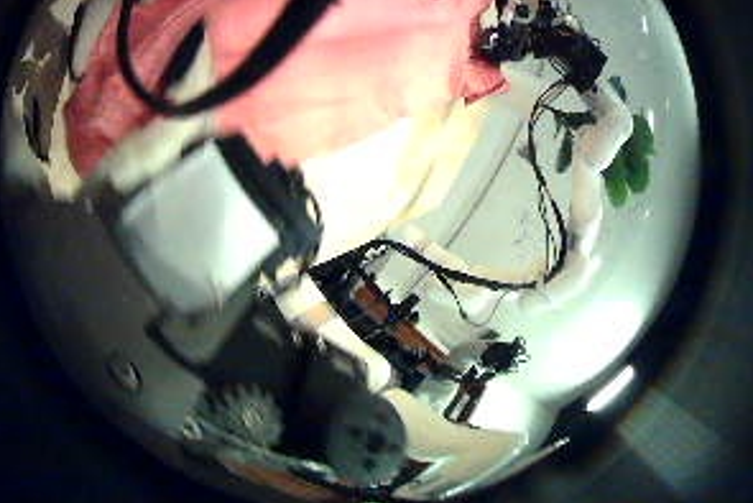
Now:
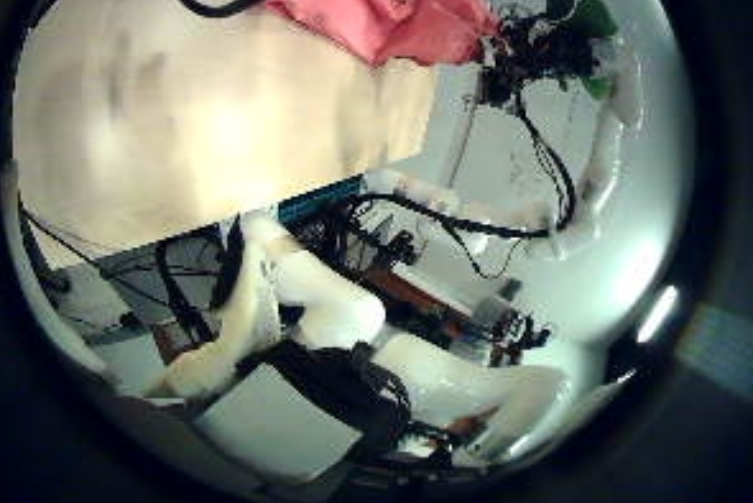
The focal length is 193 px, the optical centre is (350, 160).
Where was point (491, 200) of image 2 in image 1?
[491, 262]
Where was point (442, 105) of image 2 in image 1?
[469, 158]
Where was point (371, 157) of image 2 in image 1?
[398, 222]
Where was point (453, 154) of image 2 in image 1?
[467, 206]
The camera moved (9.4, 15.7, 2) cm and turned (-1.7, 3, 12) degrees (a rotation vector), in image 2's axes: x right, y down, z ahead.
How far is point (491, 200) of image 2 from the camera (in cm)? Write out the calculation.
In image 1: (491, 262)
Lens distortion: too large to triangulate
Estimated depth ≈ 109.6 cm
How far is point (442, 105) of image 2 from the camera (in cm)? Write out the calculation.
In image 1: (469, 158)
Lens distortion: too large to triangulate
Estimated depth ≈ 121.0 cm
